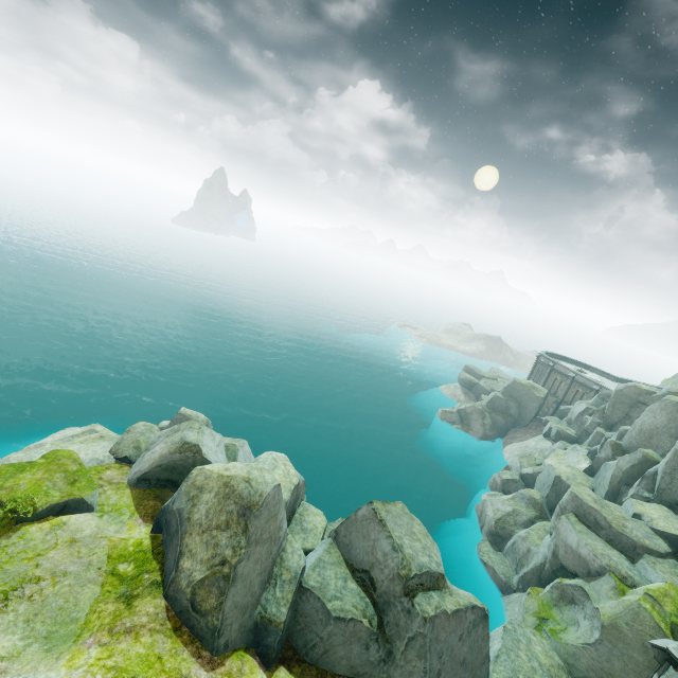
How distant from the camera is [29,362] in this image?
4184 cm

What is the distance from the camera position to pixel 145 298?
78.4 m

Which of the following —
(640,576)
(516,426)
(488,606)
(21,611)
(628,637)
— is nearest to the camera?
(21,611)

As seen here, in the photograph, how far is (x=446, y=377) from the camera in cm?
7300

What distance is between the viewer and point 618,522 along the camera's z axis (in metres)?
20.2

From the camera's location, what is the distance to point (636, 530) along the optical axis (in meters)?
19.9

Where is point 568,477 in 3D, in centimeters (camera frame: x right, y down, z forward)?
(1926, 1161, 2847)

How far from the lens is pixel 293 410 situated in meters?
57.4

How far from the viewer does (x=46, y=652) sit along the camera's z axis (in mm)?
9359

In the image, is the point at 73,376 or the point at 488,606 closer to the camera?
the point at 488,606

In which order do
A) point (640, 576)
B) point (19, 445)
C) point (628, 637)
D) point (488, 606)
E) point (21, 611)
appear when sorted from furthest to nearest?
point (19, 445) → point (488, 606) → point (640, 576) → point (628, 637) → point (21, 611)

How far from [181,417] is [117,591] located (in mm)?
13076

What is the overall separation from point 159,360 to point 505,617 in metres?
54.8

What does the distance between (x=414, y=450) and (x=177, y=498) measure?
38580 millimetres

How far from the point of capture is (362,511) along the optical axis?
15602mm

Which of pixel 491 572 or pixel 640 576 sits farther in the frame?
pixel 491 572

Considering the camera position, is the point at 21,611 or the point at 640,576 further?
the point at 640,576

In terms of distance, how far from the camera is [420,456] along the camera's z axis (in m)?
46.0

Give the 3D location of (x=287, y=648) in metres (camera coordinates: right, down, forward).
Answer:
(-1.90, 11.48, 12.55)

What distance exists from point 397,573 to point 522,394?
1626 inches

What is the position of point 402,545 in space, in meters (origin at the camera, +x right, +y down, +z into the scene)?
(2.65, 8.68, 14.27)

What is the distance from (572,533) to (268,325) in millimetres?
68526

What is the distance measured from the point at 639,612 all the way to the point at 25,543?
2529 centimetres
